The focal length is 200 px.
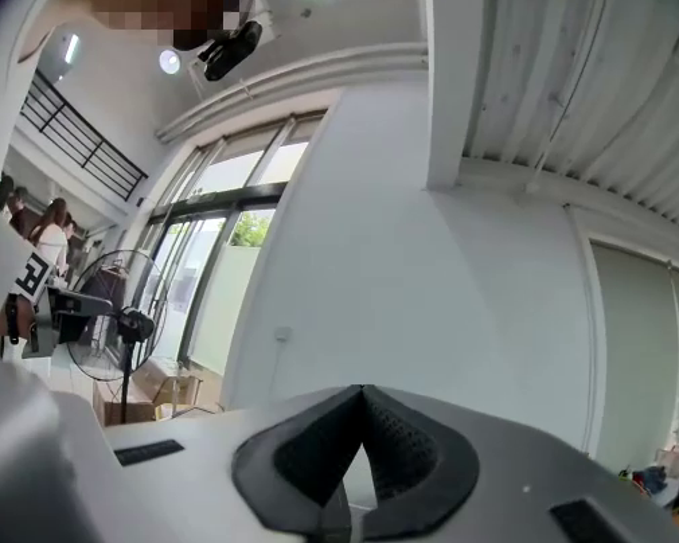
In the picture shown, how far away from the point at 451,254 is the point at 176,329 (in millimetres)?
2807

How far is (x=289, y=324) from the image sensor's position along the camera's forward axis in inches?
48.93

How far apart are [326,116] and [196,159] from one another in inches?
140.55

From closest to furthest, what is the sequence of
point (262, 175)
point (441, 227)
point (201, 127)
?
point (441, 227) → point (262, 175) → point (201, 127)

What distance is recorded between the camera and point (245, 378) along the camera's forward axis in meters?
1.182

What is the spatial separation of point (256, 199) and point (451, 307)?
89.43 inches

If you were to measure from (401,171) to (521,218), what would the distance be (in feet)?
3.174

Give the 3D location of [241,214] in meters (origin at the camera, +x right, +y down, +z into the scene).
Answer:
(-1.205, -0.703, 2.366)

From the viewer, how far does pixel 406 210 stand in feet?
4.377

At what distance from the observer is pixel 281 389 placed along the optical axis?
1.092 m

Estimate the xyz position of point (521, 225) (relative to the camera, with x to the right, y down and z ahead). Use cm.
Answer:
(122.1, -34.1, 105.7)

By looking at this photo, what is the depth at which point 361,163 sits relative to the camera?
65.03 inches

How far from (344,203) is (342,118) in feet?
4.576

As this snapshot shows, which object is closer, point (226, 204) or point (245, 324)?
point (245, 324)

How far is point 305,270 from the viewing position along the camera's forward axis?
1.363m

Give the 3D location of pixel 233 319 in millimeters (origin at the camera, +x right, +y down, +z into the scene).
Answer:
(-1003, 434, 1785)

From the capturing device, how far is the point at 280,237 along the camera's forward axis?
1552 mm

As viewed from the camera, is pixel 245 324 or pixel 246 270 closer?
pixel 245 324

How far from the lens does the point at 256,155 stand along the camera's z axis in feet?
9.608

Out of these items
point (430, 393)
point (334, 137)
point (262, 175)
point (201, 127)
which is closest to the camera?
point (430, 393)

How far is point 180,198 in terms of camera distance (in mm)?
3235

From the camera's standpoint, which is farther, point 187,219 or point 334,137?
point 187,219

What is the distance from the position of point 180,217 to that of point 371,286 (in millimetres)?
3265
